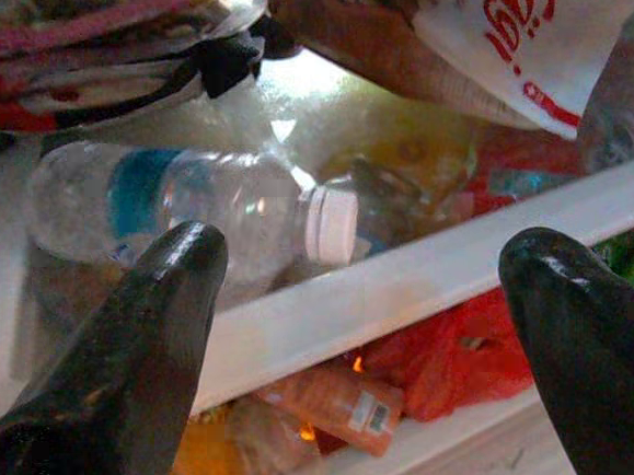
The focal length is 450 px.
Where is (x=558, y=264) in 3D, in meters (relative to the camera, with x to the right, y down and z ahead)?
(0.044, 0.005, 0.080)

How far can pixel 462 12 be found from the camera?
24.9cm

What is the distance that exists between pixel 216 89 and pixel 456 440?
0.313m

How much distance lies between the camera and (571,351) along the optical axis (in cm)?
7.4

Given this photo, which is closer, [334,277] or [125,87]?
[334,277]

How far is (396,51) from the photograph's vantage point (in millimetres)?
274

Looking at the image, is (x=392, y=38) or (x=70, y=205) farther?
(x=392, y=38)

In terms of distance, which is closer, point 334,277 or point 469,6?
point 334,277

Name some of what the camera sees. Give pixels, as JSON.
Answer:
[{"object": "clear water bottle", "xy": [188, 205]}]

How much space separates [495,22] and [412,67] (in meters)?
0.053

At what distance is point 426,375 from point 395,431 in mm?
49

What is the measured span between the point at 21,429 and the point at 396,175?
300mm

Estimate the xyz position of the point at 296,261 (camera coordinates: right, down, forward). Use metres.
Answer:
(-0.008, 0.009, 0.180)

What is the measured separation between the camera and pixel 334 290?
0.177 m

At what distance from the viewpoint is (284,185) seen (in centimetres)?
16.9

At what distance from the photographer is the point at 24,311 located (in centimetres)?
18.0

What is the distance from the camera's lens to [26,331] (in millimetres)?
175

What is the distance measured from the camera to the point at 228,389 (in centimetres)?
16.0
